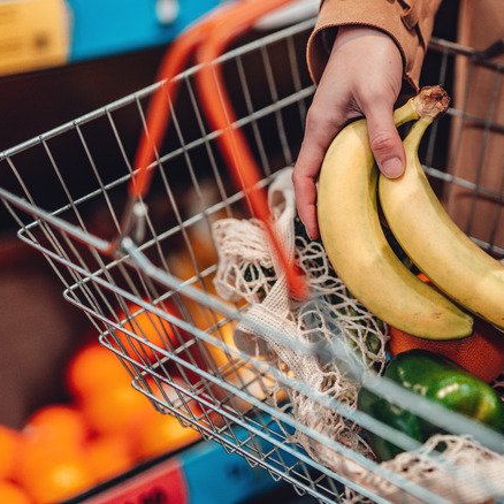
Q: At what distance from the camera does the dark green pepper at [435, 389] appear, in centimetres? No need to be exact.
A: Somewhere near 56 cm.
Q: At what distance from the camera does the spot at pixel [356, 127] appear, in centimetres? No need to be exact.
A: Somewhere near 66 cm.
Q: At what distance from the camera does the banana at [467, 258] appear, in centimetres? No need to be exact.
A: Somewhere near 62 cm.
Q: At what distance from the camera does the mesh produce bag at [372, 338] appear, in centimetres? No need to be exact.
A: Somewhere near 66 cm.
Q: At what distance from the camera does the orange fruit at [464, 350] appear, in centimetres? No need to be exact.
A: Somewhere near 63 cm.
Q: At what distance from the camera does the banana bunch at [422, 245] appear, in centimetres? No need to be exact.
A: Somewhere near 63 cm.
